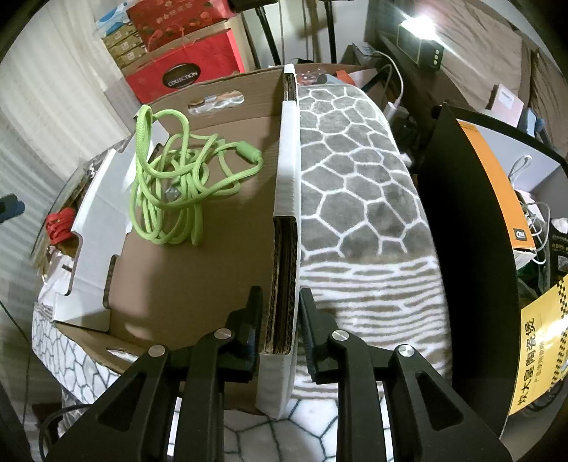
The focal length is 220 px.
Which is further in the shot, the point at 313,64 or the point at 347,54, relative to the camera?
the point at 347,54

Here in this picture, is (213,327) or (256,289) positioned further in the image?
(213,327)

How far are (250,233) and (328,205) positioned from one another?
0.203 feet

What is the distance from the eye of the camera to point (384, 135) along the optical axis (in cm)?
18.7

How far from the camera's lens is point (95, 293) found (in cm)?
13.7

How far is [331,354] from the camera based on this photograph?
0.070 metres

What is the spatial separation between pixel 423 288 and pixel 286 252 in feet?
0.339

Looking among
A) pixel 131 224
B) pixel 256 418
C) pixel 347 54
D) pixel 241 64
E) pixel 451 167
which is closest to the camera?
pixel 256 418

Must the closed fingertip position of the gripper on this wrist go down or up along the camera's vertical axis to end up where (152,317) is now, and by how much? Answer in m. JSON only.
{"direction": "down", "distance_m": 0.028}

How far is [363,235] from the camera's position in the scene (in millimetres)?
147

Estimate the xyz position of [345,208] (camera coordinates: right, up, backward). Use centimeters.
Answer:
(5.0, 2.1, -15.9)

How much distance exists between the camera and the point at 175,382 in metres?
0.059

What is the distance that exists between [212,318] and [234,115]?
21.0 centimetres

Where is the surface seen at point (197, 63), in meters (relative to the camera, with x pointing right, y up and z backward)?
(-0.217, 0.457, -0.413)

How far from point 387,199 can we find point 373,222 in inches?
1.03

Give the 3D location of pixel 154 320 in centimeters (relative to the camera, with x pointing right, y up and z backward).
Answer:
(-9.8, -6.6, -14.0)

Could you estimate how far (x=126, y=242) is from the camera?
0.586ft

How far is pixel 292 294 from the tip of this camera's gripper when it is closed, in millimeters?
42

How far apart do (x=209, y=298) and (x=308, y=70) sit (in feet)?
2.240

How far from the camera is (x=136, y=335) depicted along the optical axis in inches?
5.38

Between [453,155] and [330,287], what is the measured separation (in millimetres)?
155

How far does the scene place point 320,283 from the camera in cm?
13.9

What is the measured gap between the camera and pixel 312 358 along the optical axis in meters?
0.069

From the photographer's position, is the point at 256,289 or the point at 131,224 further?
the point at 131,224

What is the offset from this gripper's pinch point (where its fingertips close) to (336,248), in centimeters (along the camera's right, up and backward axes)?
(3.8, 2.8, -1.8)

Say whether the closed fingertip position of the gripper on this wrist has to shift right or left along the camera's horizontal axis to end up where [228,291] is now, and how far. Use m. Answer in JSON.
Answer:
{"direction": "left", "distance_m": 0.036}

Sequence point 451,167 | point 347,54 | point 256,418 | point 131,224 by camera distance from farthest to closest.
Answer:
point 347,54, point 131,224, point 451,167, point 256,418
